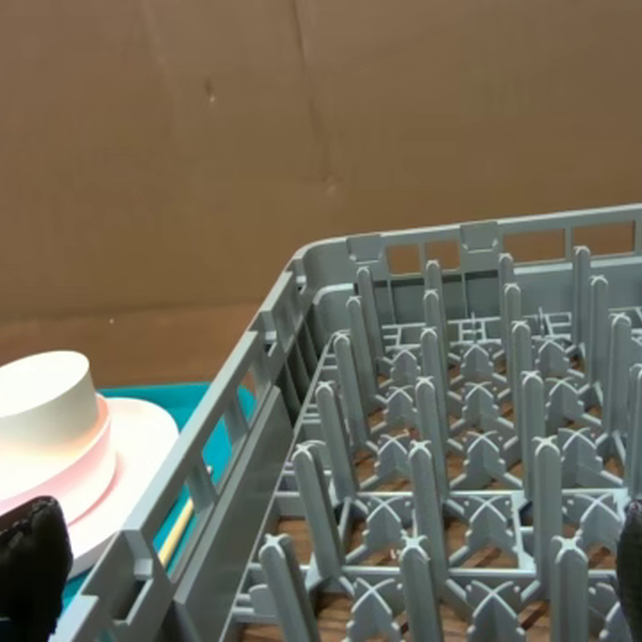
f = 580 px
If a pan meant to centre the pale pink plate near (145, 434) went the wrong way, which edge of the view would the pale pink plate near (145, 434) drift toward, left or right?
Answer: left
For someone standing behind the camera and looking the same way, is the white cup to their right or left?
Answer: left
